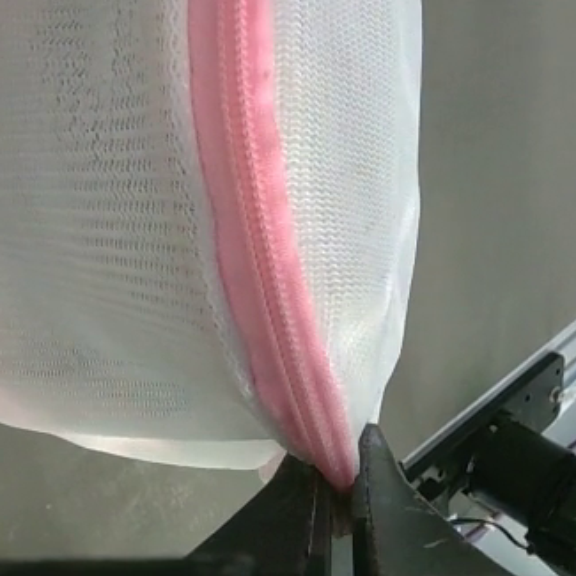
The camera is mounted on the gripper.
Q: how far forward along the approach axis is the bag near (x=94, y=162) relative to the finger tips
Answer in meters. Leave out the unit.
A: 0.009
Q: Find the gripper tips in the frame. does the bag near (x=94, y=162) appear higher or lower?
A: higher
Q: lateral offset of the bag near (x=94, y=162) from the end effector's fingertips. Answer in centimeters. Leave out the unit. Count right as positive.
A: -3.9
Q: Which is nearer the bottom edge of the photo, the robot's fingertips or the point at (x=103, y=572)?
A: the point at (x=103, y=572)
